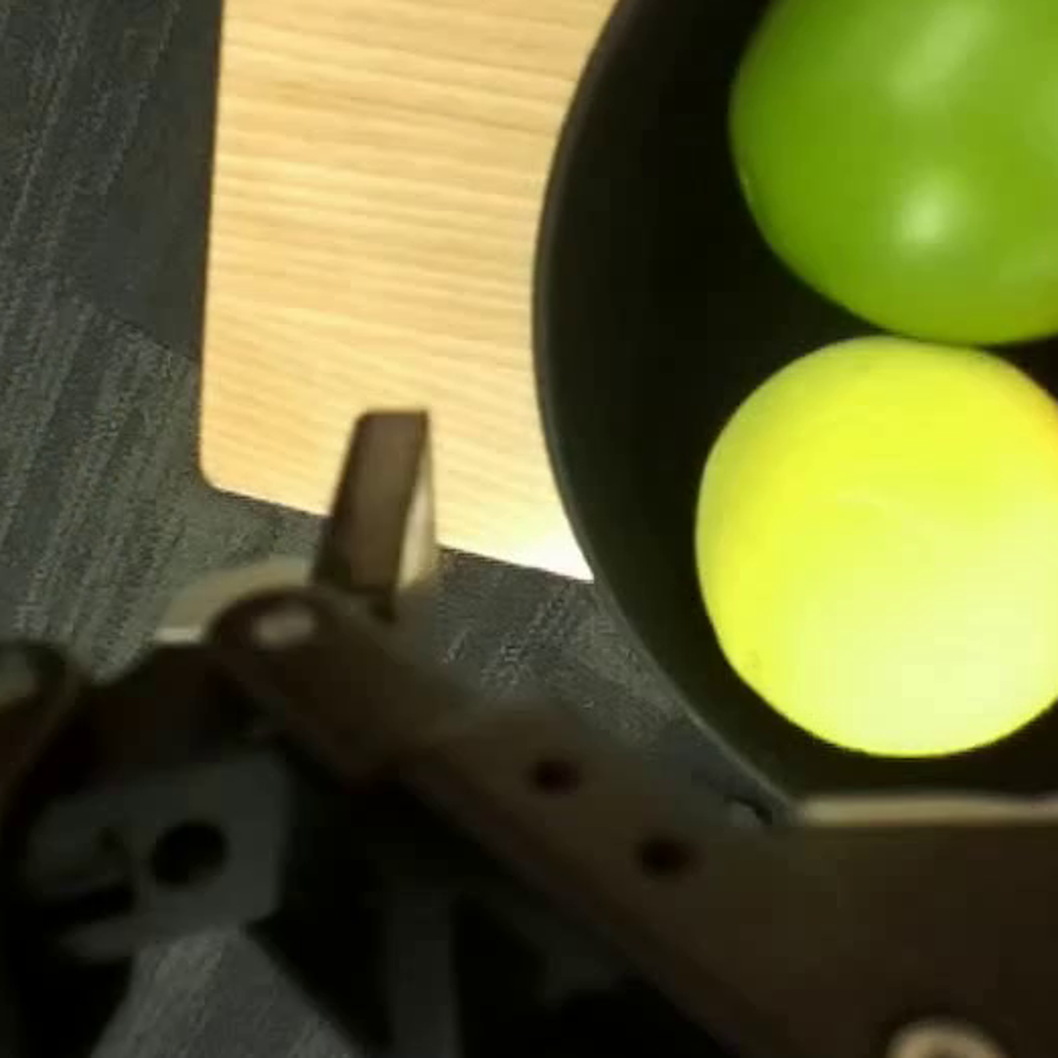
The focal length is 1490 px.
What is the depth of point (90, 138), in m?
1.121
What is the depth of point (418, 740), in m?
0.092
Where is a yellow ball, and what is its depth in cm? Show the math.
Pixel: (911, 546)
Edge pixels: (873, 753), (939, 347)
Apparent span = √((939 − 873)² + (753 − 347)²) = 411 px
Actual span ≈ 5.5 cm
Distance from the camera = focal length × actual span ÷ apparent span = 1490 × 5.5 ÷ 411 = 19.9 cm
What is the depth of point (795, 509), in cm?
19.5
